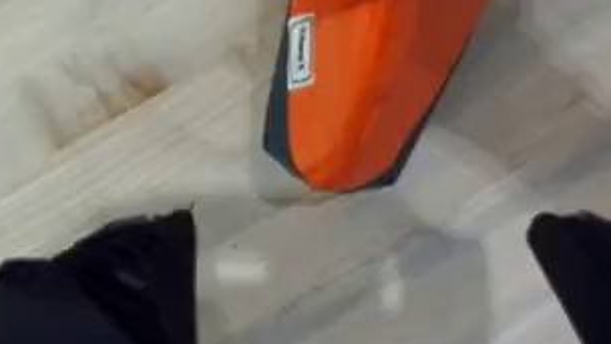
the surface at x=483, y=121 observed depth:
42.8 cm
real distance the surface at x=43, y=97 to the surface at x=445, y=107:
22.7 cm
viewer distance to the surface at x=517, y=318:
41.6 cm
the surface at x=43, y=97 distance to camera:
39.8 cm
